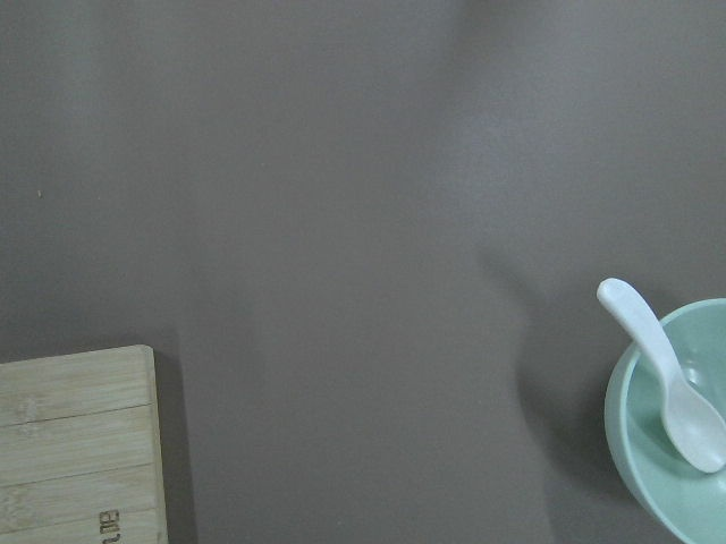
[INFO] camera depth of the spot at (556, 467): 0.311 m
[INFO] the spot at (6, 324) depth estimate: 0.303 m
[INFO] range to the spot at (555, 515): 0.305 m
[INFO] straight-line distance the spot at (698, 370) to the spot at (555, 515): 0.124 m
